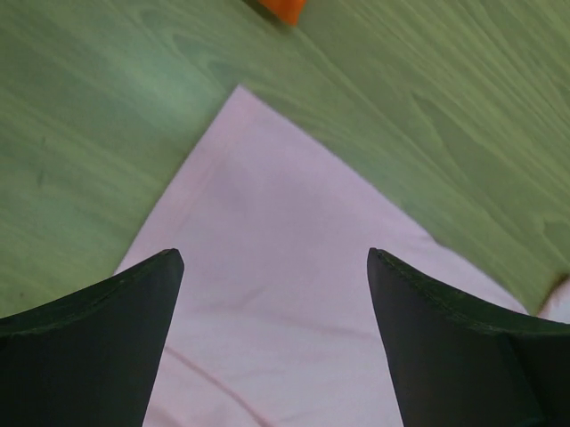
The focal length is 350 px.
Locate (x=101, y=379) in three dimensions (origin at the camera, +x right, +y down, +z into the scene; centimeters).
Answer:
(-4.7, 4.1, 8.7)

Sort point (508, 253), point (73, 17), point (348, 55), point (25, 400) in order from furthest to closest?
point (508, 253), point (348, 55), point (73, 17), point (25, 400)

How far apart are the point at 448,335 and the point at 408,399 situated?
39 millimetres

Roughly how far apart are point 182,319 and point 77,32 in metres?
0.212

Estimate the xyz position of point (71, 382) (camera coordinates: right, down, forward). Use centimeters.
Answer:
(-4.7, 3.6, 7.5)

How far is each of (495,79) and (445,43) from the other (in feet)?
0.185

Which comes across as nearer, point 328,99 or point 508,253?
point 328,99

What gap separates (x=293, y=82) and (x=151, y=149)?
0.112m

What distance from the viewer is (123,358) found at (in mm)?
98

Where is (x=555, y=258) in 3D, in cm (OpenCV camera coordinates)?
(26.9, 4.0, 34.6)

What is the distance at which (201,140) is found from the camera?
0.248 meters

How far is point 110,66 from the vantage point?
225 mm

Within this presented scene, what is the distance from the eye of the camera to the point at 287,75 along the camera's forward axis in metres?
0.251

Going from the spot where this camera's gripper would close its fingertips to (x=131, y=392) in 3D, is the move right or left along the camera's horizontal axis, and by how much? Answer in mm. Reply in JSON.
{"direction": "left", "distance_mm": 40}

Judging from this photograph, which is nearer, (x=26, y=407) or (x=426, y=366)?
(x=26, y=407)

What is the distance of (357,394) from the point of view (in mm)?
331

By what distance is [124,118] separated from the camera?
23.4 centimetres

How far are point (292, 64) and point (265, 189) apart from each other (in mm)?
92

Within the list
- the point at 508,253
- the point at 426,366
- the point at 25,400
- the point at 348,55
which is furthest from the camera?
the point at 508,253

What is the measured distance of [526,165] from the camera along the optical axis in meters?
0.314

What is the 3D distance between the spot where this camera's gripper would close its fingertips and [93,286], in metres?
0.070

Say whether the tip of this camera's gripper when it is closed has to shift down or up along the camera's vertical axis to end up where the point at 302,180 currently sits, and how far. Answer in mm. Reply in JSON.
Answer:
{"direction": "up", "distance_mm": 46}

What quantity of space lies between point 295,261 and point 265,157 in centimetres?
8.7

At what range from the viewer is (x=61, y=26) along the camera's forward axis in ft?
0.705

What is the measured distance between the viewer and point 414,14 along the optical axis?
0.261 metres

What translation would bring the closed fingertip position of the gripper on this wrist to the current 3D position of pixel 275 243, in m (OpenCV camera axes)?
(-0.004, 0.003, 0.128)

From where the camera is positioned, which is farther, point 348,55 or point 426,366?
point 348,55
